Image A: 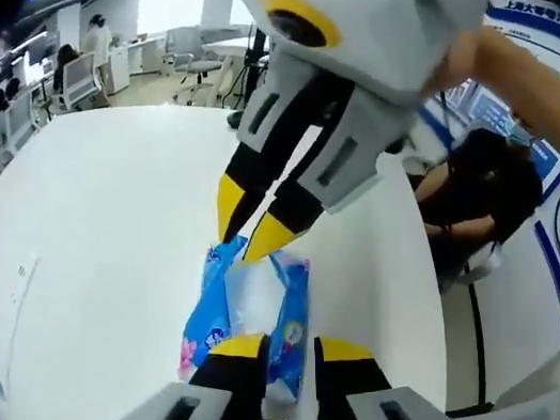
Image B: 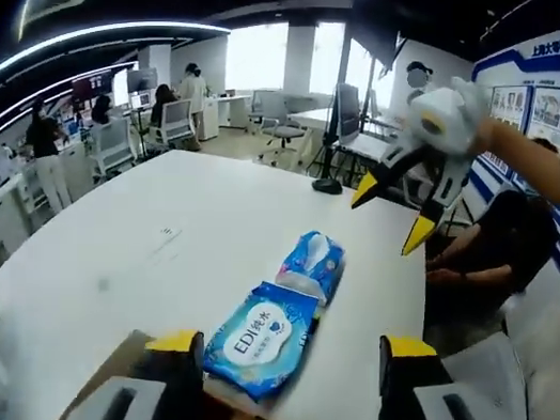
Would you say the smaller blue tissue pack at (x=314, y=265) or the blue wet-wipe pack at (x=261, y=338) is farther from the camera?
the smaller blue tissue pack

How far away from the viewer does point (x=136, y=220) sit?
approx. 54.5 cm

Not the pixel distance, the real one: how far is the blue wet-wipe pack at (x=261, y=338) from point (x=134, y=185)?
approx. 75.5 cm

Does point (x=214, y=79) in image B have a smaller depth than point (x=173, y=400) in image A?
no

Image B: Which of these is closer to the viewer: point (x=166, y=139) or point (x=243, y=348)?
point (x=243, y=348)

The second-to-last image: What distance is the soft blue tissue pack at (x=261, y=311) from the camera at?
approx. 14.5 cm

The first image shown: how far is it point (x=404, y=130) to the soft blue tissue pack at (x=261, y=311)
approx. 14.0 cm

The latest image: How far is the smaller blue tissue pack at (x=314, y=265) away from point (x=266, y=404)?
approx. 23.5 cm

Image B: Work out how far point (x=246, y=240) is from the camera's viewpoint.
approx. 49.7 cm

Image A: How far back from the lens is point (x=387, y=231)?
approx. 30.0 cm

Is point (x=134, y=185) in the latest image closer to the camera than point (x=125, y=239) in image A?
no

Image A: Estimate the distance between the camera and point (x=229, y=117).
approx. 43.1 cm

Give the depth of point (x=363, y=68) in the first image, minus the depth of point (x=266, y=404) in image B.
-14.8 cm

